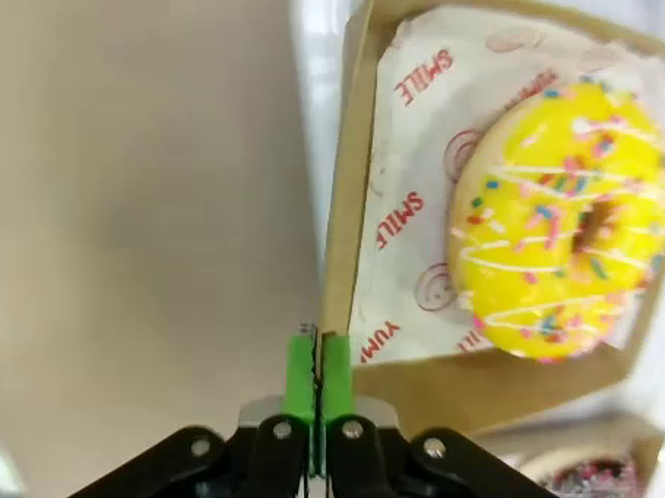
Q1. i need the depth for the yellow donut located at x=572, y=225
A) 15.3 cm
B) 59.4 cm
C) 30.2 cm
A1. A

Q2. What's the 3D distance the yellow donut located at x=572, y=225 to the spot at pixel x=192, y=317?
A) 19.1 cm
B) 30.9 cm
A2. A

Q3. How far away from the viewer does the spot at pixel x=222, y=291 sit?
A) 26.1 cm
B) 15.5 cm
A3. A

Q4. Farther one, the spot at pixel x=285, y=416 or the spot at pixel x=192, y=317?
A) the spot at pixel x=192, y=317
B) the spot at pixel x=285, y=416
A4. A

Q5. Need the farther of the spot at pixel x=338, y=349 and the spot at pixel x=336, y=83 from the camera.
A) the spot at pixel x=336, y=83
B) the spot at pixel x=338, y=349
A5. A

